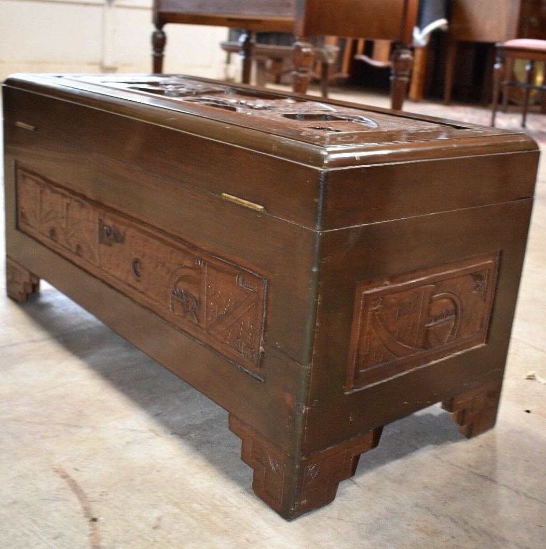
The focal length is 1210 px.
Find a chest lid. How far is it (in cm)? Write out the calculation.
Location: (276, 147)
Opposite edges: (8, 108), (534, 182)
Span in pixels = sqrt((534 - 8)^2 + (182 - 108)^2) = 531 px
True span: about 87.7 cm
Distance from the camera = focal length * true span / span in pixels = 1210 * 87.7 / 531 = 199.8 cm
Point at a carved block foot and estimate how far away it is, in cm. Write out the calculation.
Location: (299, 472)
Opposite edges: (241, 458), (354, 470)
Span in pixels = sqrt((354 - 241)^2 + (470 - 458)^2) = 114 px
True span: about 18.3 cm
Distance from the camera = focal length * true span / span in pixels = 1210 * 18.3 / 114 = 194.2 cm
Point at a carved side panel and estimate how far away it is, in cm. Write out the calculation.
Location: (151, 267)
Opposite edges: (17, 190), (262, 333)
Span in pixels = sqrt((262 - 17)^2 + (333 - 190)^2) = 284 px
True span: about 51.2 cm
Distance from the camera = focal length * true span / span in pixels = 1210 * 51.2 / 284 = 218.1 cm
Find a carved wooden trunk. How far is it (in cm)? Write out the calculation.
Location: (276, 256)
Opposite edges: (7, 156), (506, 340)
Span in pixels = sqrt((506 - 7)^2 + (340 - 156)^2) = 532 px
True span: about 88.3 cm
Distance from the camera = focal length * true span / span in pixels = 1210 * 88.3 / 532 = 200.8 cm
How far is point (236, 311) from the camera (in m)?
1.984
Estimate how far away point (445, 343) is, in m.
2.074
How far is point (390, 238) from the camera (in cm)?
189.6
